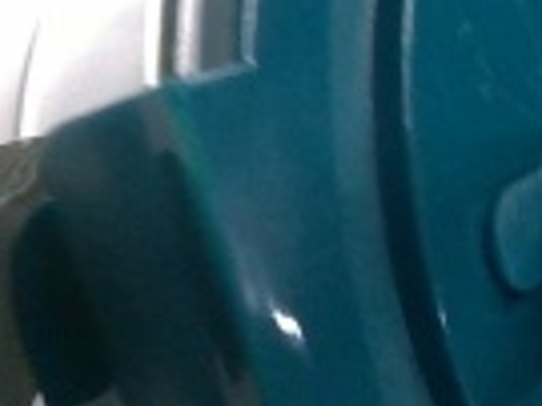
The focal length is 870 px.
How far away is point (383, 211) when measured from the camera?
82mm

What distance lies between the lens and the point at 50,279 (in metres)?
0.088

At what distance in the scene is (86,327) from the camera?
0.088 meters

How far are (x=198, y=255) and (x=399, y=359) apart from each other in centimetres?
2.4

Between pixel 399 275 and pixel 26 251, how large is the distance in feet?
0.120

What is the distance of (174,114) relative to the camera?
0.219 ft

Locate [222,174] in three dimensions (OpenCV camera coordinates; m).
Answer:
(-0.004, -0.002, 0.068)

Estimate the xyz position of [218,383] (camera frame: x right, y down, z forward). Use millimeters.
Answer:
(-4, 15, 70)

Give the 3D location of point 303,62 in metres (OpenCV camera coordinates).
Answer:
(0.003, -0.012, 0.076)

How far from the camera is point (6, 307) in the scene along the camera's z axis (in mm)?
84

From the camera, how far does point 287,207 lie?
7.2cm

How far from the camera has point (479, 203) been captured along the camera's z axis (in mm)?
91

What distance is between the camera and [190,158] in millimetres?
67

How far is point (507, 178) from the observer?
95 mm

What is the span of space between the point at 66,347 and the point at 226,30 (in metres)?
0.037

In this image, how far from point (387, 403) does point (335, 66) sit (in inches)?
1.22

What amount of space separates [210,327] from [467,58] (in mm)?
42

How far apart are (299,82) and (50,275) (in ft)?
0.107
